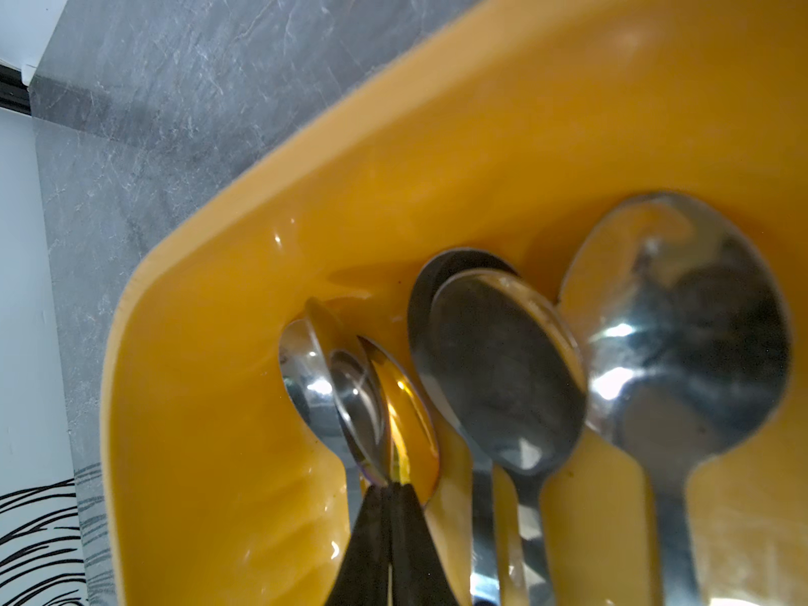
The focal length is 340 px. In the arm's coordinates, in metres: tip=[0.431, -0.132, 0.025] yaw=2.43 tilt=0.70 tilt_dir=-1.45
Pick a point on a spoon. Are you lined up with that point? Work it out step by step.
Spoon: pixel (672, 310)
Spot straight below the gripper: (388, 497)
Gap right in the picture ≈ 0.061 m
Gap up in the picture ≈ 0.050 m
Picture right, in the arm's axes = (cos(yaw), sin(yaw)) = (cos(2.43), sin(2.43)) = (-0.757, 0.653)
Picture up, in the arm's axes = (-sin(yaw), cos(yaw)) = (-0.653, -0.757)
Move = gap right · picture right + gap up · picture up = 0.061 · (-0.757, 0.653) + 0.050 · (-0.653, -0.757) = (-0.079, 0.002) m
New position = tip + move = (0.431, -0.132) + (-0.079, 0.002) = (0.352, -0.130) m
Distance to move = √((-0.079)² + 0.002²) = 0.079 m
Lined up (within 0.02 m)? 0.079 ≥ 0.02, so no
